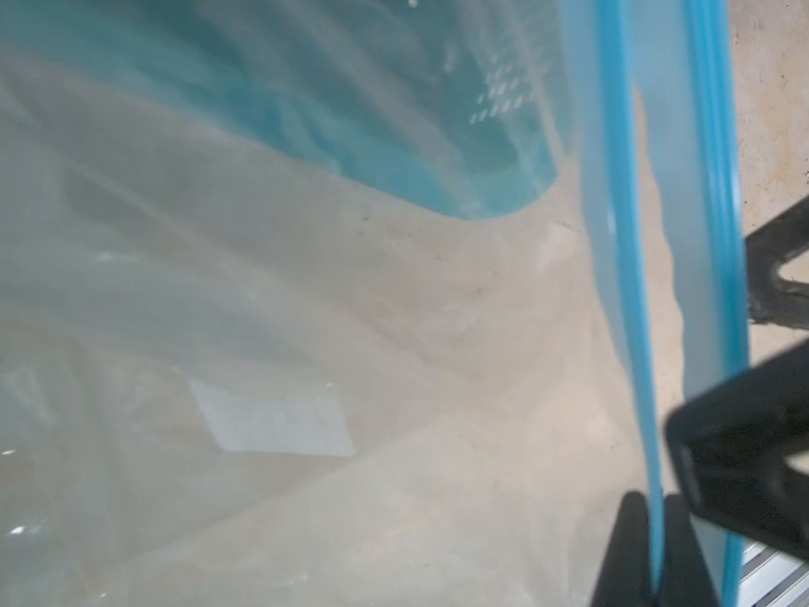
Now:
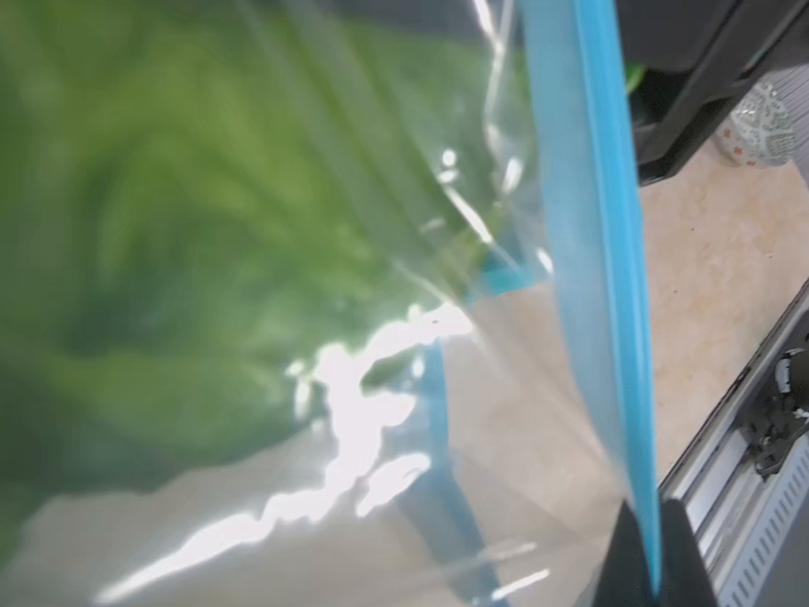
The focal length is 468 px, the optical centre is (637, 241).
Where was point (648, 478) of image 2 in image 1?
moved
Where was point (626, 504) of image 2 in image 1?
moved
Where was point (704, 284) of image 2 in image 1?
out of view
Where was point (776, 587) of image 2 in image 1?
out of view
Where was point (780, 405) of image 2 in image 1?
out of view
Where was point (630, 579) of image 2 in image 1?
on the gripper
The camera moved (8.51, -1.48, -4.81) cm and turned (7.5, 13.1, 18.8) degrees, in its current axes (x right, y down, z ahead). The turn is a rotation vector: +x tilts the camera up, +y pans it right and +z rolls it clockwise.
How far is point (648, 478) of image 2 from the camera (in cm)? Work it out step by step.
In image 1: it moved, so can't triangulate
Estimated depth ≈ 8.0 cm
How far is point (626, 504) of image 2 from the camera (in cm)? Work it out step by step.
In image 1: it moved, so can't triangulate
Estimated depth ≈ 8.6 cm
